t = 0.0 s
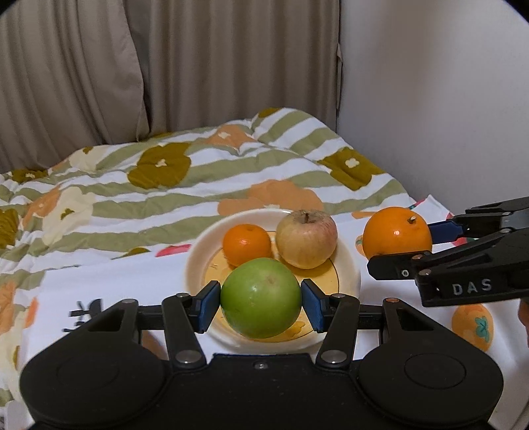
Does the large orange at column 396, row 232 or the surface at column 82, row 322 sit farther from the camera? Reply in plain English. The surface at column 82, row 322.
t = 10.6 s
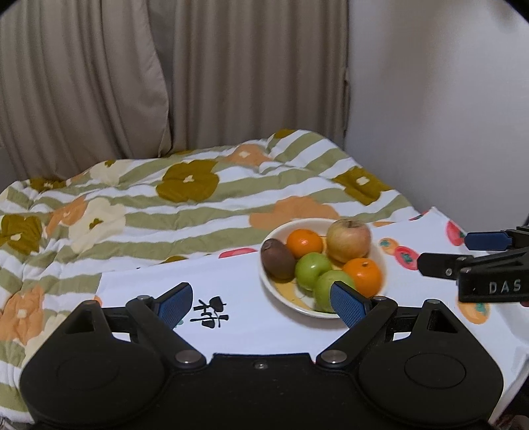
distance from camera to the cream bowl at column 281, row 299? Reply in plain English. The camera is 29.9 centimetres from the cream bowl at column 281, row 299.
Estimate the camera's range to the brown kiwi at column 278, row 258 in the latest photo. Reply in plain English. Approximately 33.3 centimetres.
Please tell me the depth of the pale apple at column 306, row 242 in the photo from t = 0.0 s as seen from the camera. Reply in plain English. 26.0 centimetres or so.
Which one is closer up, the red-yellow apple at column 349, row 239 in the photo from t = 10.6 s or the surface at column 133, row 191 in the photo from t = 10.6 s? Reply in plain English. Should be the red-yellow apple at column 349, row 239 in the photo from t = 10.6 s.
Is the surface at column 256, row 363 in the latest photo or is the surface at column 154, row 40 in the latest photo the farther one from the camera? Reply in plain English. The surface at column 154, row 40 in the latest photo lies farther out.
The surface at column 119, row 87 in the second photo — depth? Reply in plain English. 88.1 centimetres.
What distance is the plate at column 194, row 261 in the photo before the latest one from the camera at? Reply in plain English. Somewhere near 28.5 centimetres.
